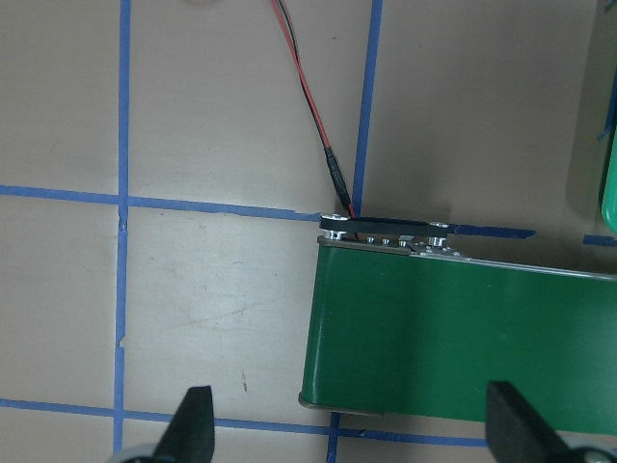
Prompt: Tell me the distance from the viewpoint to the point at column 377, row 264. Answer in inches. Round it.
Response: Approx. 16 inches

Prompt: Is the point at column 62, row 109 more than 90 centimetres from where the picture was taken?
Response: No

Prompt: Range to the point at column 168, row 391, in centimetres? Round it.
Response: Approx. 49 centimetres

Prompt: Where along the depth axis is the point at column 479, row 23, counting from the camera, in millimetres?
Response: Approx. 429 millimetres

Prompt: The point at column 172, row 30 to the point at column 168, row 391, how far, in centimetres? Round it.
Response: Approx. 37 centimetres

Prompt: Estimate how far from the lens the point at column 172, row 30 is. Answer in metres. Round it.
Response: Approx. 0.43 metres

